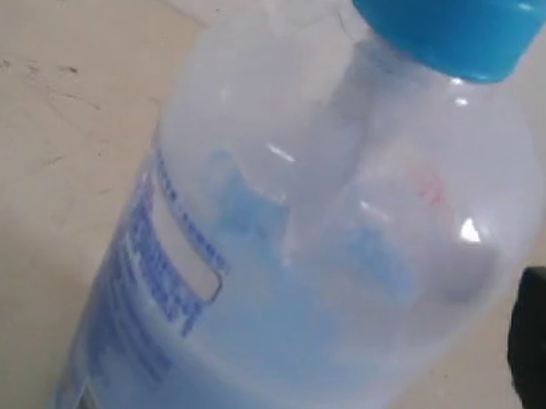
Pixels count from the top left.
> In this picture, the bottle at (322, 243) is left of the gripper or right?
Right.
